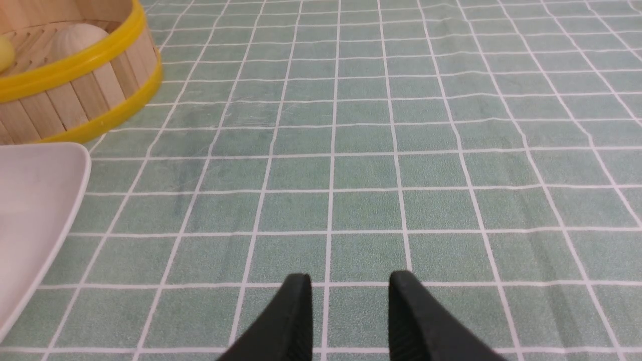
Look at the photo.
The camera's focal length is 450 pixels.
**How much extra distance from the camera does the surface at (132, 31) have compared with the plate at (34, 200)?
[A] 172 millimetres [B] 37 millimetres [C] 17 millimetres [D] 79 millimetres**
D

**Taking 700 millimetres as the threshold, is the surface at (453, 56) beyond it from the camera?
[A] No [B] Yes**
A

**Check whether the distance from the camera to the surface at (553, 279) exceeds 500 millimetres.
[A] Yes [B] No**
B

**Given 500 millimetres, is the surface at (115, 218) nearer the camera than that?
[A] No [B] Yes**
B

